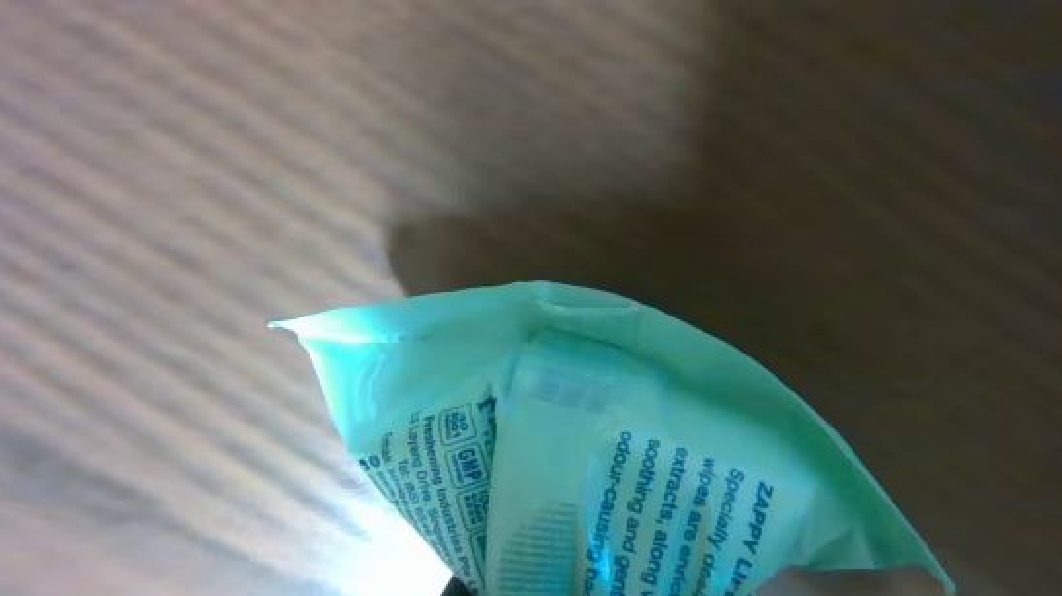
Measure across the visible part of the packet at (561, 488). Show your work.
True size: about 4.8 cm
Edge pixels: (444, 560), (762, 366)
Size in pixels = sqrt((762 - 444)^2 + (560 - 366)^2) = 373 px
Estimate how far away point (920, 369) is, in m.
0.096
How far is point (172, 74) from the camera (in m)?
0.098
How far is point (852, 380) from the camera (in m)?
0.097
